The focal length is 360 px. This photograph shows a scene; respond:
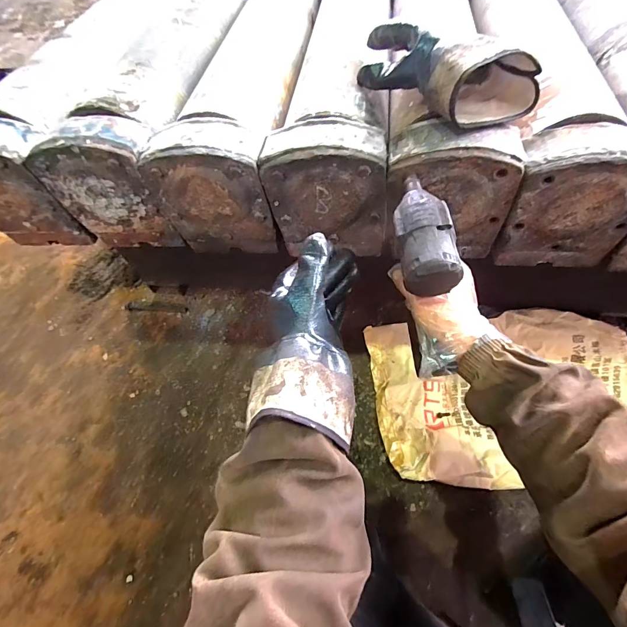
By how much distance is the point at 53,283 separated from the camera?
1.161m

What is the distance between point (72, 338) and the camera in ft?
3.420

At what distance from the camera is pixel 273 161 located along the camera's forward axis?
17.56 inches

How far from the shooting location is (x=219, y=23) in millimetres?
715

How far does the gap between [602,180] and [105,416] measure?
1063 millimetres

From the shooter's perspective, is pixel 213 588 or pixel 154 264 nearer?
pixel 213 588

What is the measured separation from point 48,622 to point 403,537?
0.678 metres

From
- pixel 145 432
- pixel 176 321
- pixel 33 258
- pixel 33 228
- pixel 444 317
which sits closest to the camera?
pixel 444 317

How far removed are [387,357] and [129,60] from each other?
2.399 feet

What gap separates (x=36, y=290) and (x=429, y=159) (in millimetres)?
1228

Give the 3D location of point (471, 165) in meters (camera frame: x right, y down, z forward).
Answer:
(0.184, -0.171, 0.403)

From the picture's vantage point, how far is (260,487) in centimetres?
29.3

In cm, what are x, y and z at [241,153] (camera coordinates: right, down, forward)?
(-8.6, -19.7, 45.5)

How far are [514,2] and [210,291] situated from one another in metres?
0.950

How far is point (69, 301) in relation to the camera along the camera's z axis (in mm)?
1109

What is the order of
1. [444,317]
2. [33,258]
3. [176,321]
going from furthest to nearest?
[33,258]
[176,321]
[444,317]

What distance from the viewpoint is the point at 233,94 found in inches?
22.13

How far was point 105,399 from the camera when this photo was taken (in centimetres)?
93.6

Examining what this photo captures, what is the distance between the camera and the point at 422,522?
732 mm

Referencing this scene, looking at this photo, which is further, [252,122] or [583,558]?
[252,122]

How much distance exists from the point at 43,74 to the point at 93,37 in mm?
126

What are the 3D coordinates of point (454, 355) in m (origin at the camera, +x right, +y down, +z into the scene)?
(0.145, 0.043, 0.355)

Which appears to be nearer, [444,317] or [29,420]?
[444,317]
